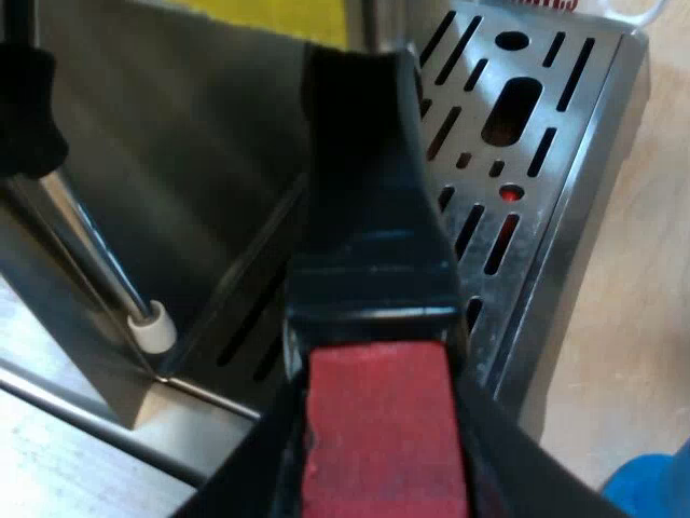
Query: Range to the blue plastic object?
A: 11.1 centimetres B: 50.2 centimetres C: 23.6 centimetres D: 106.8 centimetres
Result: C
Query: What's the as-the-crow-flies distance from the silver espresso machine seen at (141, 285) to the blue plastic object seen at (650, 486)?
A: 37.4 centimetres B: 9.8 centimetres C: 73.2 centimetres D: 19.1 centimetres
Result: D
